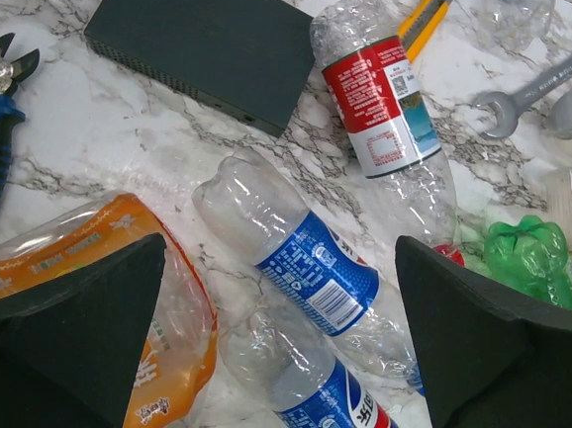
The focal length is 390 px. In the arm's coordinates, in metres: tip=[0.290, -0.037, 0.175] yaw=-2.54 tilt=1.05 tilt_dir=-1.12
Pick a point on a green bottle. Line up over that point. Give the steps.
Green bottle: pixel (525, 254)
Where the gripper would land: (241, 250)
Offset right in the image ≈ 0.216 m
Offset up in the image ≈ -0.002 m
Image right, in the arm's axes = (cos(yaw), sin(yaw)) = (cos(-2.54), sin(-2.54)) = (-0.824, -0.566)
Image up, in the arm's axes = (-sin(yaw), cos(yaw)) = (0.566, -0.824)
Move = offset right × image right + offset up × image up = 0.216 × (-0.824, -0.566) + (-0.002) × (0.566, -0.824) = (-0.179, -0.121) m
Goal = tip + move = (0.290, -0.037) + (-0.179, -0.121) = (0.111, -0.158) m
Distance to move = √((-0.179)² + (-0.121)²) = 0.216 m
Lined up to begin with (within 0.02 m)? 0.216 ≥ 0.02, so no
